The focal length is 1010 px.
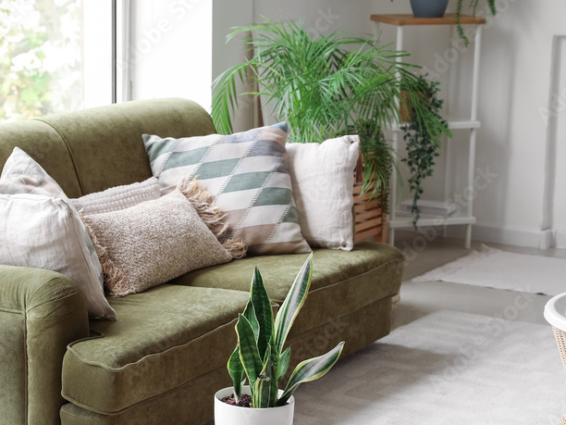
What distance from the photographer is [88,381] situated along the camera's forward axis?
252 cm

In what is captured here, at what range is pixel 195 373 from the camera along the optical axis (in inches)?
110

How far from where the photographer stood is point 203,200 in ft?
11.6

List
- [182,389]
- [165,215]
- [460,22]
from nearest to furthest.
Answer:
[182,389], [165,215], [460,22]

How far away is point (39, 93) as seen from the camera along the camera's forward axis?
4.24 meters

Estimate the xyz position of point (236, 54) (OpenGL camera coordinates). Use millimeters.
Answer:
(-216, 730, -4665)

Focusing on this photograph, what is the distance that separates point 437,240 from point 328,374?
2408 millimetres

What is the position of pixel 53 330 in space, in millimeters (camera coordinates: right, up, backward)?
(-586, -300, -2554)

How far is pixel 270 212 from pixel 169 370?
41.2 inches

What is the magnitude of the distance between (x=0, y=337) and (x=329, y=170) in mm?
1498

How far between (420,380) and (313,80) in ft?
4.28

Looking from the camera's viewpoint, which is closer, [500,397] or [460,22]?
[500,397]

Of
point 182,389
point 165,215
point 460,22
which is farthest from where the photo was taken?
point 460,22

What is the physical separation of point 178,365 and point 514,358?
1.56 m

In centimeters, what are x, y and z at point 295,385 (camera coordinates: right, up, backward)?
(3, -35, -206)

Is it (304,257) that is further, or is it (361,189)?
(361,189)

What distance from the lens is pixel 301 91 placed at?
4085 millimetres

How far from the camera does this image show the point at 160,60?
15.2ft

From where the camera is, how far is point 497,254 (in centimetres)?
550

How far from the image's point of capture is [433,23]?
17.6ft

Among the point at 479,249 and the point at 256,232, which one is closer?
the point at 256,232

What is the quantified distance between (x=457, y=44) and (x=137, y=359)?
3.68m

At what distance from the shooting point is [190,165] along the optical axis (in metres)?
3.65
